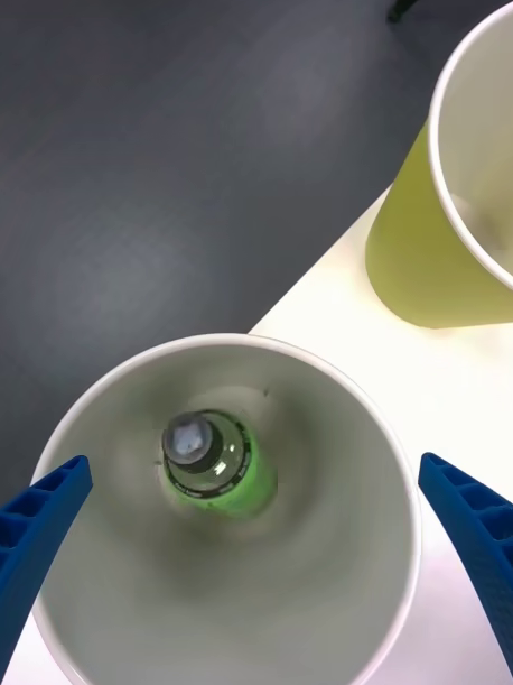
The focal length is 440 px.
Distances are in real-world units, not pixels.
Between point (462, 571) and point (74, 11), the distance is 1711 mm.
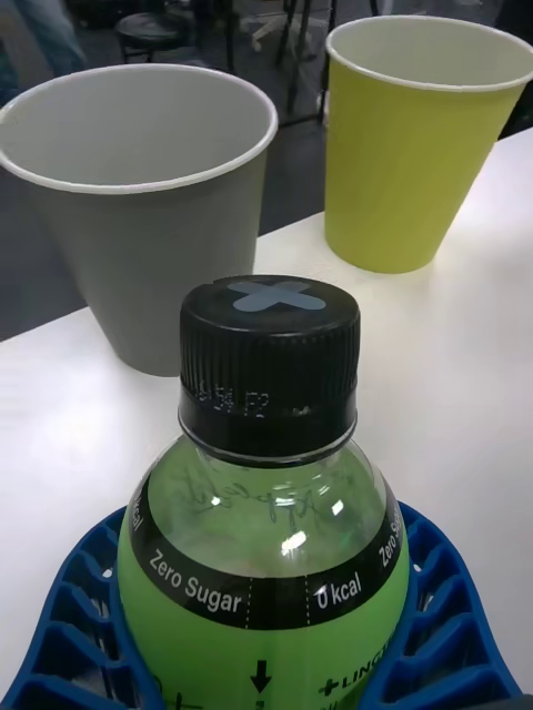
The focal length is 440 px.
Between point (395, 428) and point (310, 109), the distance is 2605 mm.
